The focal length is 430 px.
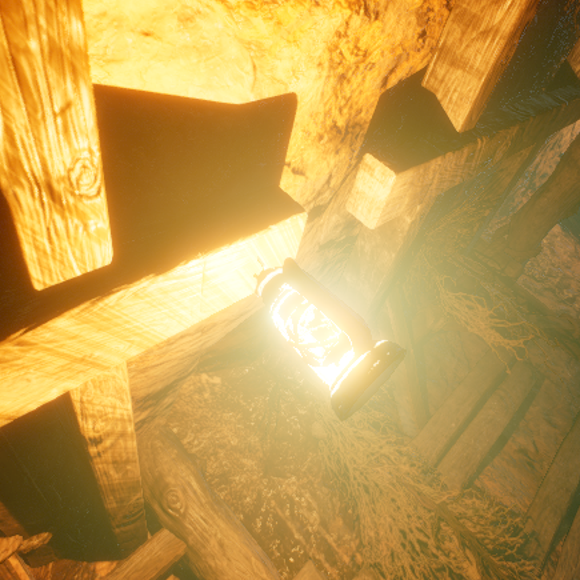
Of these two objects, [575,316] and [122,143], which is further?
[575,316]

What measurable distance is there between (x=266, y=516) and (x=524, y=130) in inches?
115

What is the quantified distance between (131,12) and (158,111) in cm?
23

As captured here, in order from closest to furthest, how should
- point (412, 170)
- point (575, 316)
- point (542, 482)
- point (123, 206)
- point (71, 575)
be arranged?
1. point (123, 206)
2. point (412, 170)
3. point (71, 575)
4. point (542, 482)
5. point (575, 316)

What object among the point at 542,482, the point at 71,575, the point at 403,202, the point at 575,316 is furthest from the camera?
the point at 575,316

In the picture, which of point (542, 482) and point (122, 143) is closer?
point (122, 143)

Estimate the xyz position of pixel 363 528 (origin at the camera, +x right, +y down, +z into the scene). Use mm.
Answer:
(494, 1531, 2847)

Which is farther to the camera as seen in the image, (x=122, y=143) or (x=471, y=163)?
(x=471, y=163)

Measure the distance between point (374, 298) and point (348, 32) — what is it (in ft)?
5.42

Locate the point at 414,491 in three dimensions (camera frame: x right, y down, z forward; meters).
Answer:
(0.82, 1.29, 2.79)

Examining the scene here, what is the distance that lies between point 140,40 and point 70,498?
227 cm

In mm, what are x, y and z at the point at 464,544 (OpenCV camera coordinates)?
(1106, 1579, 2681)

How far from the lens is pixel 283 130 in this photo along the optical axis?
1.49m

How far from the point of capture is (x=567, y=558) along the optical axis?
309cm

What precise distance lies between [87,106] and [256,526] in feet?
9.60

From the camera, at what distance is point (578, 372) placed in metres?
4.57

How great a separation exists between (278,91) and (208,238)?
0.57 meters

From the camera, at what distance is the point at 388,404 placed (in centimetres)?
407

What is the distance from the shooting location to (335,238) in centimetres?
281

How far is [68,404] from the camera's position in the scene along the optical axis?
49.7 inches

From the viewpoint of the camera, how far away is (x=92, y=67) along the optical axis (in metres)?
1.05

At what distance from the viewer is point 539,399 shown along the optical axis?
14.2 feet

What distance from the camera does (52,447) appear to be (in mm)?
2220
